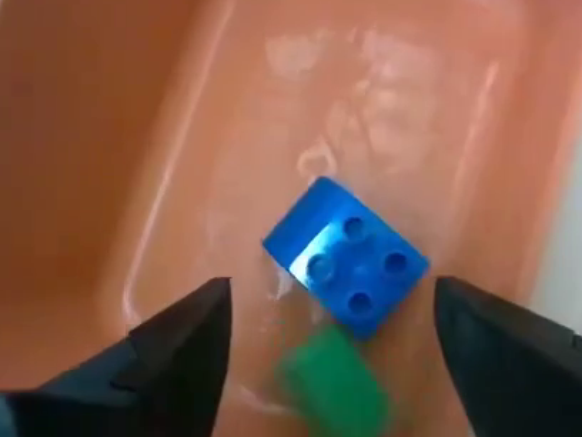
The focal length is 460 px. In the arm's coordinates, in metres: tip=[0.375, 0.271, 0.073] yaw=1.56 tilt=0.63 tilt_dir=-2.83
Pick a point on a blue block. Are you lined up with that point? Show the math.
Blue block: pixel (345, 256)
Going straight down, the gripper lands at: (346, 307)
Offset right in the picture ~ 0.000 m
Offset up in the picture ~ 0.015 m
Picture right, in the arm's axes = (cos(yaw), sin(yaw)) = (cos(1.56), sin(1.56)) = (0.011, 1.000)
Picture up, in the arm's axes = (-sin(yaw), cos(yaw)) = (-1.000, 0.011)
Move = offset right * picture right + offset up * picture up = 0.000 * (0.011, 1.000) + 0.015 * (-1.000, 0.011) = (-0.015, 0.000) m
New position = tip + move = (0.375, 0.271) + (-0.015, 0.000) = (0.360, 0.271) m
Length of the move = sqrt((-0.015)**2 + 0.000**2) = 0.015 m
Lined up (within 0.02 m)? 0.015 < 0.02, so yes
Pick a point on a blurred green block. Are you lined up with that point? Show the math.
Blurred green block: pixel (337, 386)
Going straight down, the gripper lands at: (346, 307)
Offset right in the picture ~ -0.004 m
Offset up in the picture ~ -0.023 m
Picture right, in the arm's axes = (cos(yaw), sin(yaw)) = (cos(1.56), sin(1.56)) = (0.011, 1.000)
Picture up, in the arm's axes = (-sin(yaw), cos(yaw)) = (-1.000, 0.011)
Move = offset right * picture right + offset up * picture up = -0.004 * (0.011, 1.000) + (-0.023) * (-1.000, 0.011) = (0.023, -0.004) m
New position = tip + move = (0.375, 0.271) + (0.023, -0.004) = (0.398, 0.267) m
Length of the move = sqrt(0.023**2 + (-0.004)**2) = 0.023 m
Lined up (within 0.02 m)? 0.023 >= 0.02, so no
